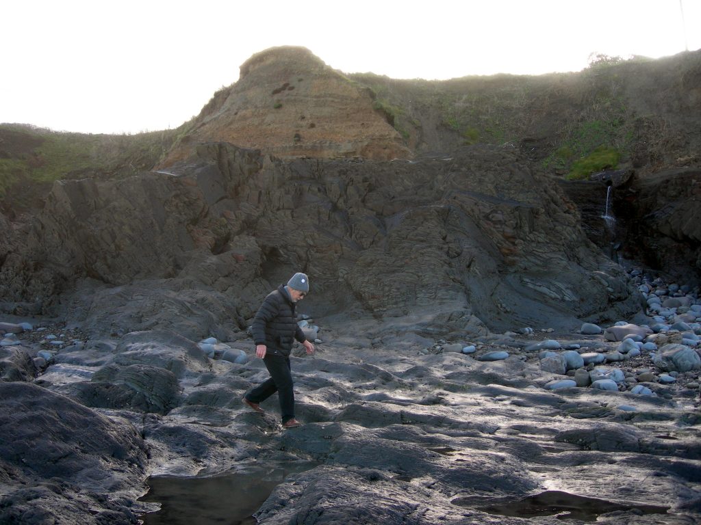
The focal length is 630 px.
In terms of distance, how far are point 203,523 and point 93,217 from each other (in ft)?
40.2

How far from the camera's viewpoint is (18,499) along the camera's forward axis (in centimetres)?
381

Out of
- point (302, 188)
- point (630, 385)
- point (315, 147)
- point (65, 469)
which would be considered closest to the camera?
point (65, 469)

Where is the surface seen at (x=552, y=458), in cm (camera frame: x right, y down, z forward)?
(168, 163, 524)

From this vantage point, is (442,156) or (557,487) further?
(442,156)

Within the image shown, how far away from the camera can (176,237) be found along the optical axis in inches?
596

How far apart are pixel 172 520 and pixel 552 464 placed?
2.99 metres

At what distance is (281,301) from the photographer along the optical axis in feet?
21.6

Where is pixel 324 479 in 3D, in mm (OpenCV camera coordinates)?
(-184, 1520, 4406)

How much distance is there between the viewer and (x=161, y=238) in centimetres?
1506

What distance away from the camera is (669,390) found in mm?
7445

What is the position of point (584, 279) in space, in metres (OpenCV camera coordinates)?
(5.21, 0.39, 14.03)

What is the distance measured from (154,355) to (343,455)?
13.8 feet

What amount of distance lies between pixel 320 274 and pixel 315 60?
15.8 meters

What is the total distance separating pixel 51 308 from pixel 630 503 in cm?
1247

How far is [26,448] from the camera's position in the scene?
4586mm

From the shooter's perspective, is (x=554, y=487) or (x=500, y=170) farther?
(x=500, y=170)

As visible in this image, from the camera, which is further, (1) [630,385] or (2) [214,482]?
(1) [630,385]

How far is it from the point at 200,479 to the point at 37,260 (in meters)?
11.0

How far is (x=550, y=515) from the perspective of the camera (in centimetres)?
422

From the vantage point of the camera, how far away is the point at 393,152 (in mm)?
23391

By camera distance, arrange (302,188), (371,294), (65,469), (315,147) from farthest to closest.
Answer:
1. (315,147)
2. (302,188)
3. (371,294)
4. (65,469)

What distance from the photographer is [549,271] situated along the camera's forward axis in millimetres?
14234
